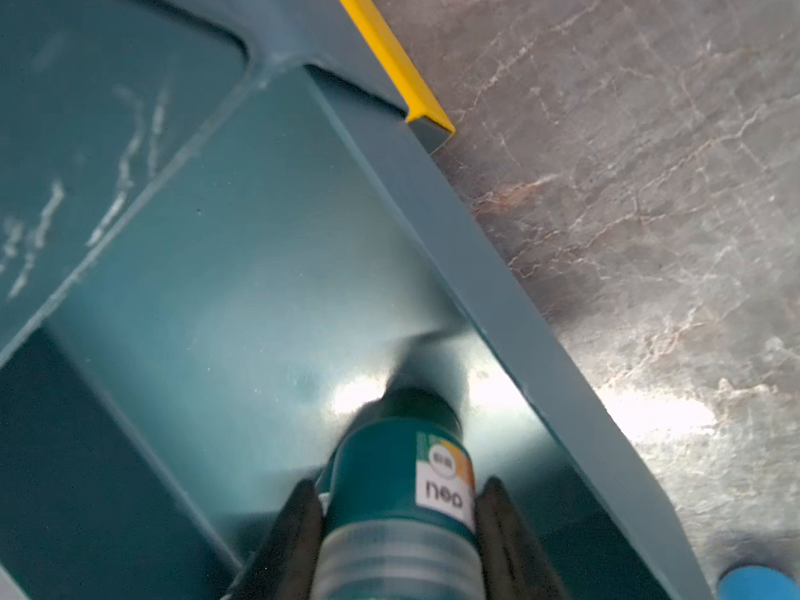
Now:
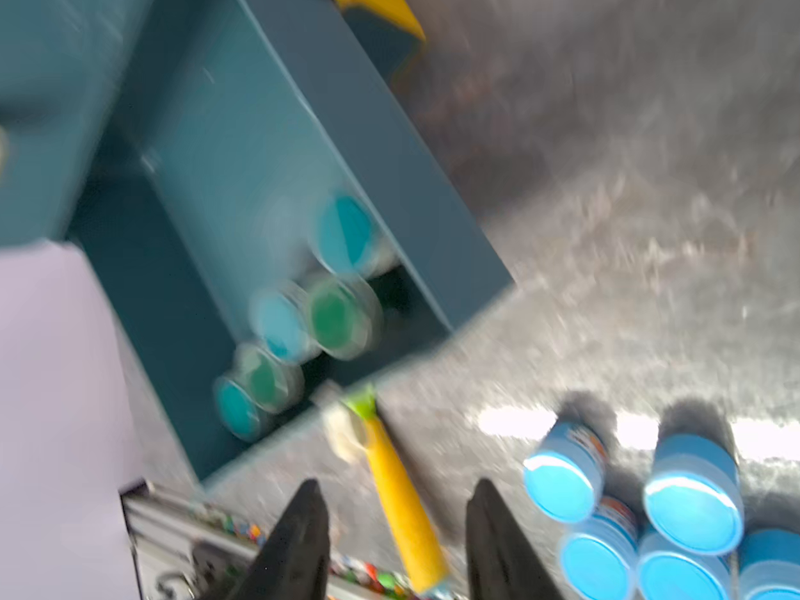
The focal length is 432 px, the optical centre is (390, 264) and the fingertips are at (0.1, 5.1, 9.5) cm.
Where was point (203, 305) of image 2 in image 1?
[149, 496]
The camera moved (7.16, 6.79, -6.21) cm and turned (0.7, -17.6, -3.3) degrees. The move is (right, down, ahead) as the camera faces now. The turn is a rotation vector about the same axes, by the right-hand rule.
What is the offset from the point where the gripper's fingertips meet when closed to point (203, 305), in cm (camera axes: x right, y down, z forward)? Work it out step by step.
Match in image 1: (149, 496)
Lens distortion: small
With the camera's turn undone = (149, 496) rotated by (-0.7, 17.6, 3.3) degrees = (290, 467)
Shift in y = 467 - 305 = 162 px
Pixels from centre = 467 - 264 = 203 px
Depth = (focal length · move down - pixels from centre · move ahead) / shift = (432 · 6.79 - 203 · (-6.21)) / 162 = (2933.28 - (-1260.63)) / 162 = 4193.91 / 162 = 25.9 cm
Right of the camera ≈ -11.2 cm
Down from the camera ≈ 2.3 cm
From the fingertips = (right, down, depth) - fingertips = (-11.2, 2.3, 25.9) - (0.1, 5.1, 9.5) = (-11.3, -2.8, 16.4) cm
Between the fingers? no
